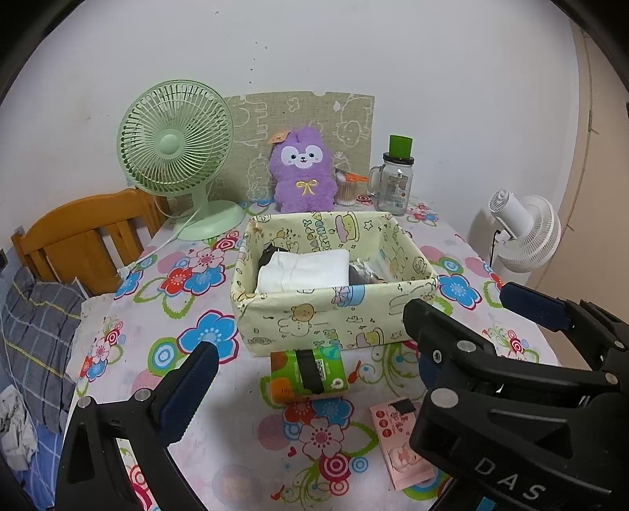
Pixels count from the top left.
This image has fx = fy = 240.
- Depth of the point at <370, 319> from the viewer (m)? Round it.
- 0.22 m.
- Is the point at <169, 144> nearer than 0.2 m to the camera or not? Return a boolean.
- False
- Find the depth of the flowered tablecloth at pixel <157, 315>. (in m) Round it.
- 0.29 m.
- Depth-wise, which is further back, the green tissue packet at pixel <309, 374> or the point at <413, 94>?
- The point at <413, 94>.
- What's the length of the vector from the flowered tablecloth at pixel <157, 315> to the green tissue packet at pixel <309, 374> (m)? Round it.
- 0.24 m.
